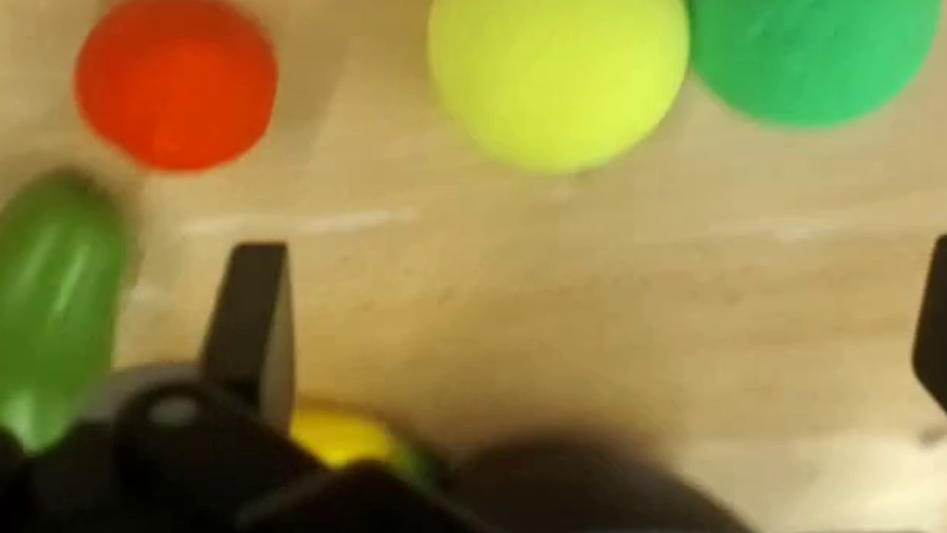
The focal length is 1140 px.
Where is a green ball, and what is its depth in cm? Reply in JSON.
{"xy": [815, 3], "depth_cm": 25.7}
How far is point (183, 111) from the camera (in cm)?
25.4
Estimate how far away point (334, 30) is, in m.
0.290
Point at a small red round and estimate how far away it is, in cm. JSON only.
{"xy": [176, 80], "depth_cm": 25.3}
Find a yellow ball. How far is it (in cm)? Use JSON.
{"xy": [559, 41], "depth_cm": 25.6}
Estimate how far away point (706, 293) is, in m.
0.344
